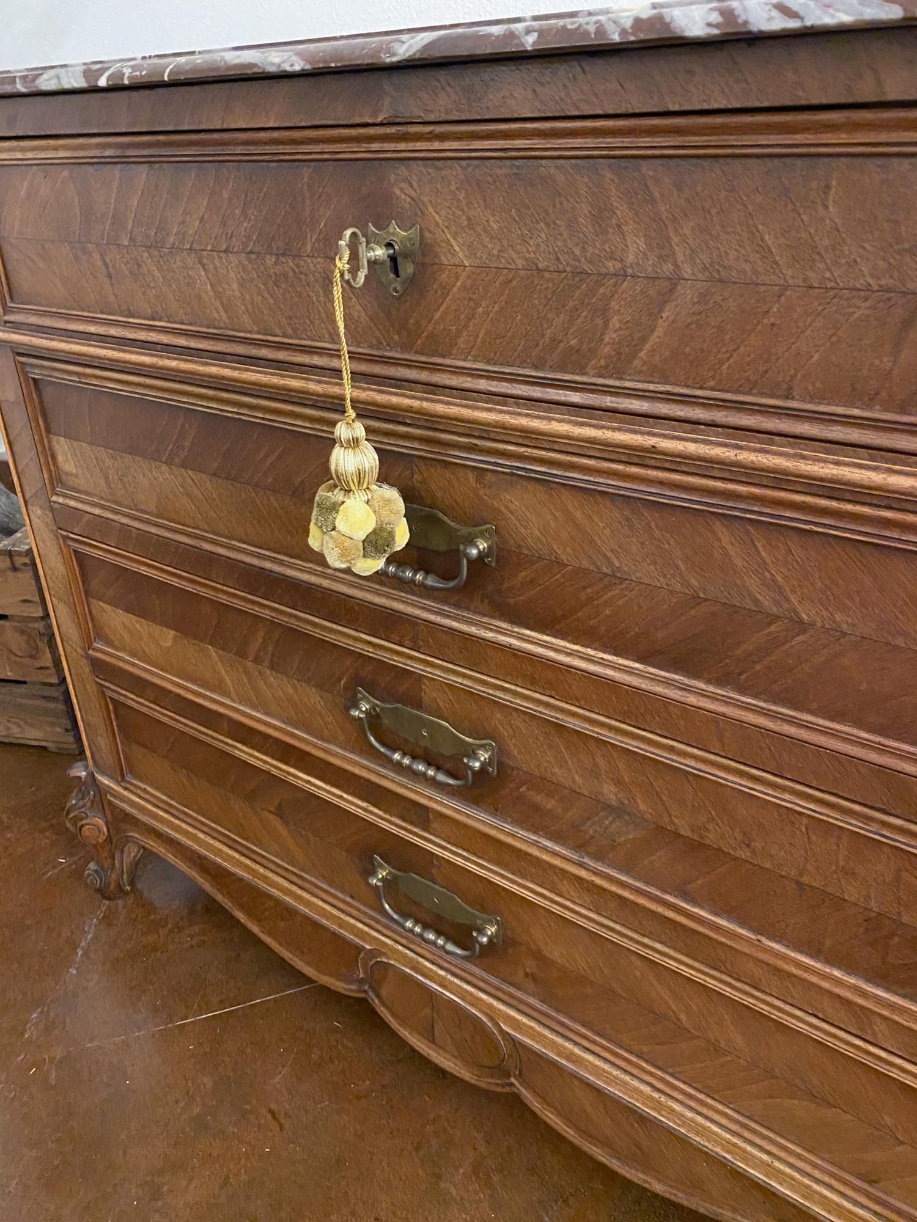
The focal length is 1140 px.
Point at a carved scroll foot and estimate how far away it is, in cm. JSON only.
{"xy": [99, 836], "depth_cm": 130.6}
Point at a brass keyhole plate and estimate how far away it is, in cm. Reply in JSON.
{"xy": [396, 258], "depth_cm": 72.1}
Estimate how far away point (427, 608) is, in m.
0.836
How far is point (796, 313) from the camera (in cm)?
61.4
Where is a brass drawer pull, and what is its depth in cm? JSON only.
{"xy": [424, 737], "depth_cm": 88.2}
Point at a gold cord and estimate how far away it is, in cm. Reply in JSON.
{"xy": [340, 331], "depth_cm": 69.9}
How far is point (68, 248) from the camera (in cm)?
90.5
